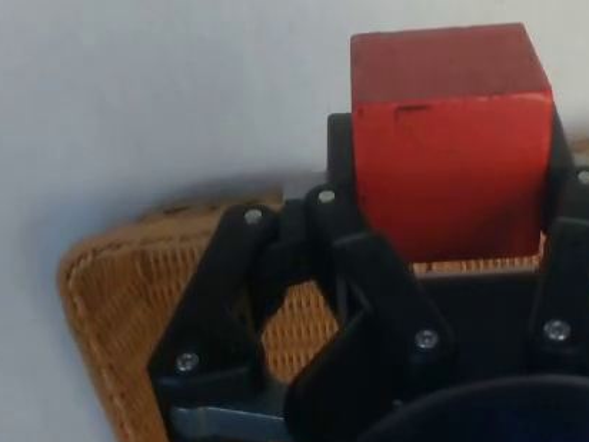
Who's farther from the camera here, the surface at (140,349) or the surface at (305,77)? The surface at (140,349).
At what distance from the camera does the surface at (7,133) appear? 50.0 cm.
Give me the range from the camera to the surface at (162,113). 49.3 cm.
